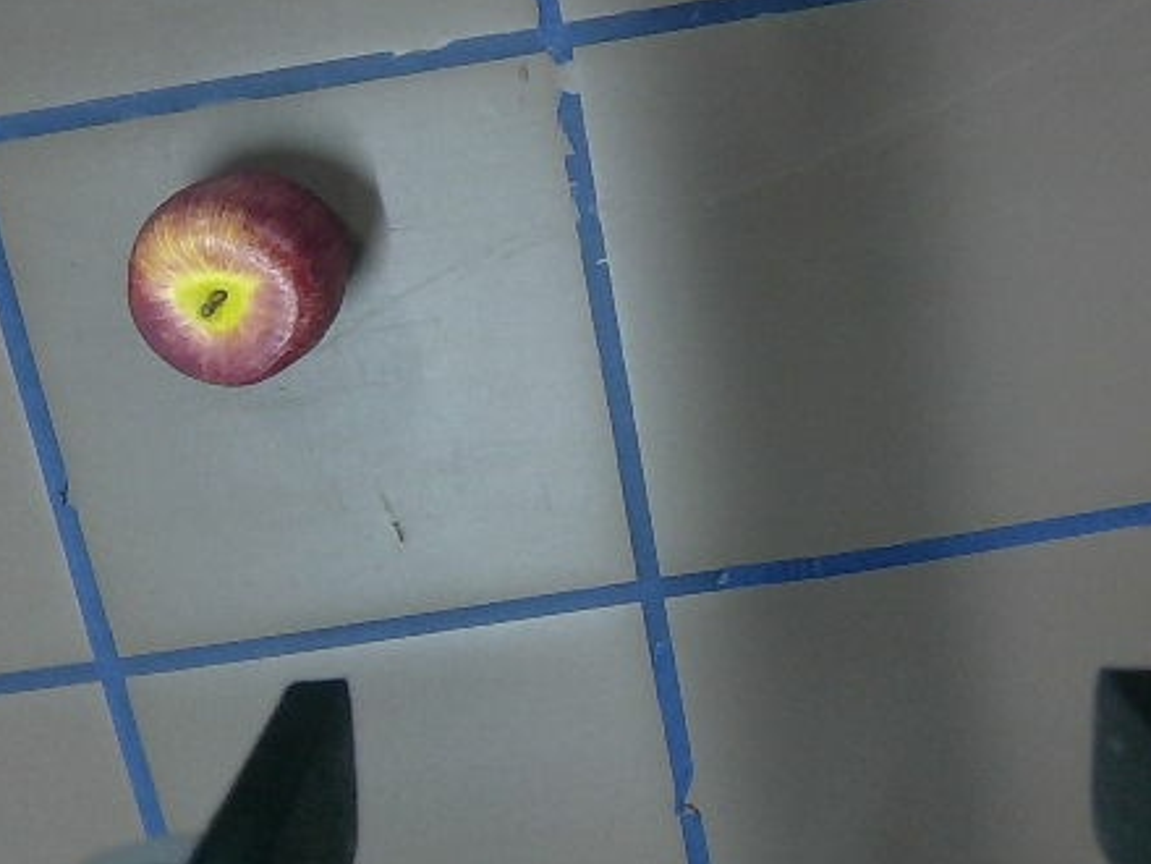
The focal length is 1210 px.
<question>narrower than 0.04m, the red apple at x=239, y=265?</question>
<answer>No</answer>
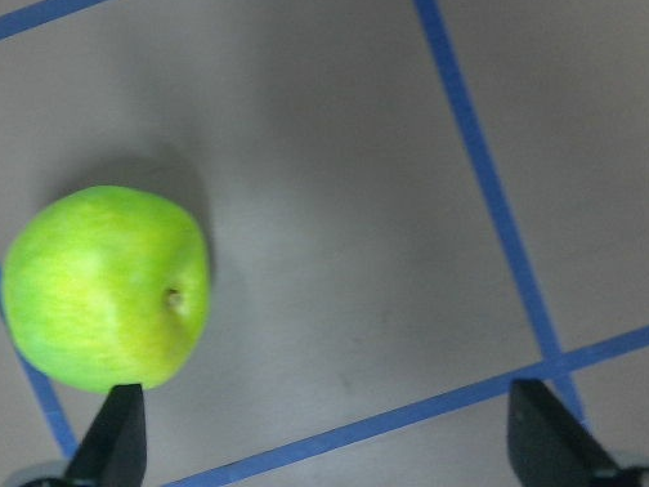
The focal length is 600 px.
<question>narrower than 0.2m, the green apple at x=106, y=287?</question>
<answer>Yes</answer>
